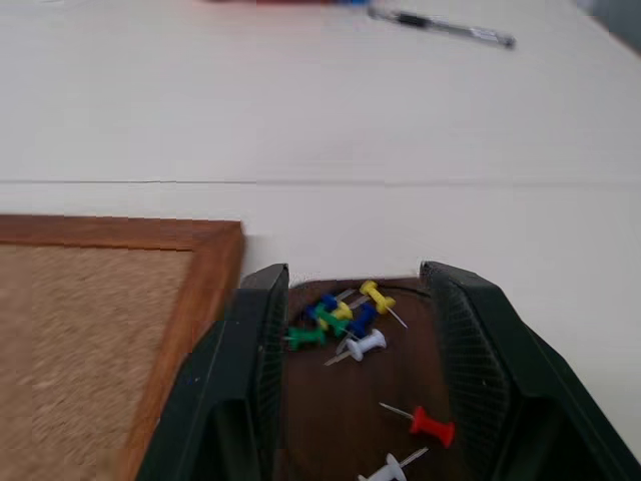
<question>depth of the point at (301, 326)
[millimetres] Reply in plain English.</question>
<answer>The estimated depth of the point at (301, 326) from the camera is 156 mm.</answer>
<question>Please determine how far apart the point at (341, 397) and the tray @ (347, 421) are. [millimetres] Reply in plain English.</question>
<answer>The vector from the point at (341, 397) to the tray @ (347, 421) has a length of 8 mm.</answer>
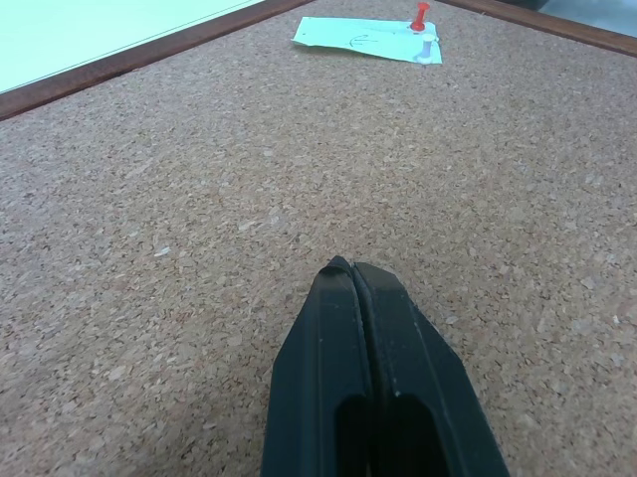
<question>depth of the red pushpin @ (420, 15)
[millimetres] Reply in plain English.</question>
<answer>The estimated depth of the red pushpin @ (420, 15) from the camera is 213 mm.</answer>
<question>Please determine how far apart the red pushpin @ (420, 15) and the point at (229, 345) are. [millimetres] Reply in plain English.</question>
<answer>The vector from the red pushpin @ (420, 15) to the point at (229, 345) has a length of 206 mm.</answer>
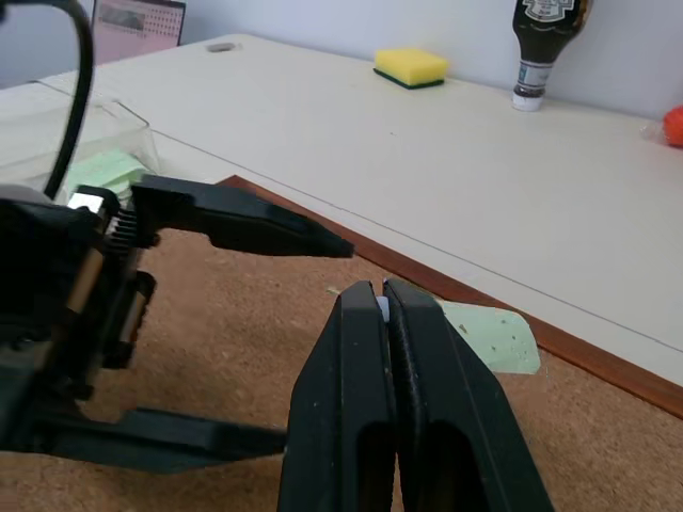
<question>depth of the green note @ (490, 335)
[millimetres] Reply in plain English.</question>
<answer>The estimated depth of the green note @ (490, 335) from the camera is 142 mm.</answer>
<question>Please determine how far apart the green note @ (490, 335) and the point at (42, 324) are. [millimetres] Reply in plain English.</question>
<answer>The vector from the green note @ (490, 335) to the point at (42, 324) has a length of 135 mm.</answer>
